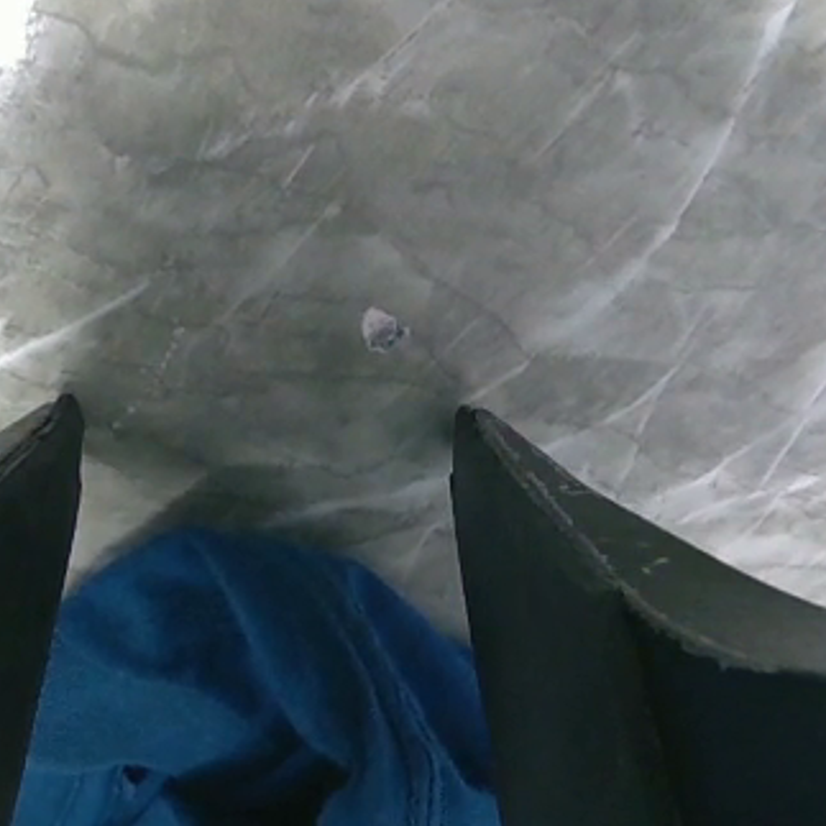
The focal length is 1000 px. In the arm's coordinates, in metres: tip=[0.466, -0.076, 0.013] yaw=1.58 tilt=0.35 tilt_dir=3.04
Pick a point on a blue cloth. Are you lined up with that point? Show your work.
Blue cloth: at (264, 740)
Going straight down, the gripper lands at: (263, 415)
Error right in the image ≈ -0.001 m
Error up in the image ≈ -0.065 m
Image right, in the arm's axes = (cos(yaw), sin(yaw)) = (cos(1.58), sin(1.58)) = (-0.009, 1.000)
Image up, in the arm's axes = (-sin(yaw), cos(yaw)) = (-1.000, -0.009)
Move = error right · image right + error up · image up = -0.001 · (-0.009, 1.000) + (-0.065) · (-1.000, -0.009) = (0.065, 0.000) m
Target = tip + move = (0.466, -0.076) + (0.065, 0.000) = (0.531, -0.076) m
Length of the move = √(0.065² + 0.000²) = 0.065 m
Lined up (within 0.02 m)? 0.065 ≥ 0.02, so no
